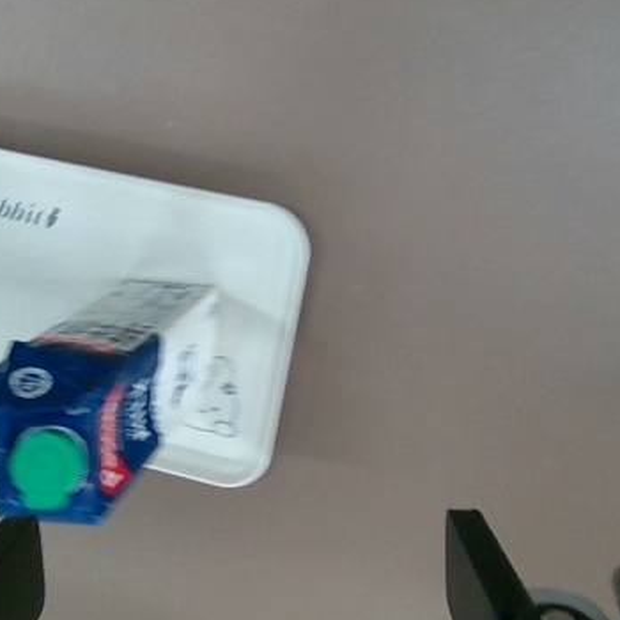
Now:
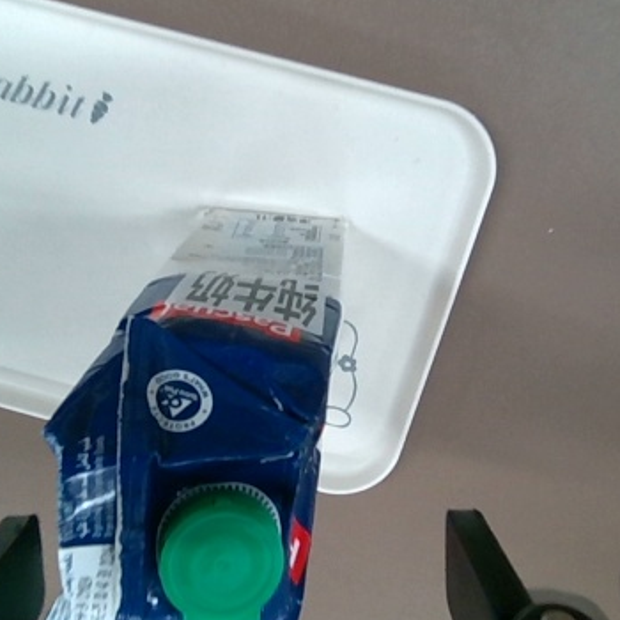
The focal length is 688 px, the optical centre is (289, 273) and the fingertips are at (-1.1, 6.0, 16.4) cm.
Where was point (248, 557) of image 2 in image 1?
[58, 463]
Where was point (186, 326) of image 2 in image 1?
[45, 346]
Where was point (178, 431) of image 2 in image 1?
[27, 397]
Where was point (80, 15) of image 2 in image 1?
[36, 160]
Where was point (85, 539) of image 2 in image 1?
out of view
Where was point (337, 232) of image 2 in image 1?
[200, 294]
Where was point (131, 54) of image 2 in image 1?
[70, 183]
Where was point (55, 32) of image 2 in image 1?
[22, 172]
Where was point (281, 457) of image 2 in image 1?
[82, 412]
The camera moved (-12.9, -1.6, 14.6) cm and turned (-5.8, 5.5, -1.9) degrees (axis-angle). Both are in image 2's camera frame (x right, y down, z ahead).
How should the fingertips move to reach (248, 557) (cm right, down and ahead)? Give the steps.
In image 1: (58, 463)
Lens distortion: small
With the camera's turn undone = (58, 463) rotated by (5.8, -5.5, 1.9) degrees = (-17, 387)
Shift in x = -17 - 248 = -265 px
Pixels from centre = -17 - 289 = -306 px
Depth = (focal length * move right - pixels from centre * move ahead) / shift = (688 * (-12.9) - (-306) * 14.6) / (-265) = (-8875.2 - (-4467.6)) / (-265) = -4407.6 / (-265) = 16.6 cm
Right of the camera = (x - centre x) * depth / focal length = (248 - 289) * 16.6 / 688 = -1.0 cm
Down from the camera = (y - centre y) * depth / focal length = (557 - 273) * 16.6 / 688 = 6.9 cm
From the fingertips = (right, down, depth) - fingertips = (-1.0, 6.9, 16.6) - (-1.1, 6.0, 16.4) = (0.1, 0.9, 0.2) cm
Is that point where the fingertips would close? yes
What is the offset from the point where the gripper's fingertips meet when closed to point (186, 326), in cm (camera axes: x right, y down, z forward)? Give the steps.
In image 1: (45, 346)
Lens distortion: small
With the camera's turn undone = (45, 346) rotated by (5.8, -5.5, 1.9) degrees = (-32, 268)
Shift in x = -32 - 186 = -218 px
Pixels from centre = -32 - 289 = -321 px
Depth = (focal length * move right - pixels from centre * move ahead) / shift = (688 * (-12.9) - (-321) * 14.6) / (-218) = (-8875.2 - (-4686.6)) / (-218) = -4188.6 / (-218) = 19.2 cm
Right of the camera = (x - centre x) * depth / focal length = (186 - 289) * 19.2 / 688 = -2.9 cm
Down from the camera = (y - centre y) * depth / focal length = (326 - 273) * 19.2 / 688 = 1.5 cm
From the fingertips = (right, down, depth) - fingertips = (-2.9, 1.5, 19.2) - (-1.1, 6.0, 16.4) = (-1.8, -4.5, 2.8) cm
Is that point where the fingertips would close? no
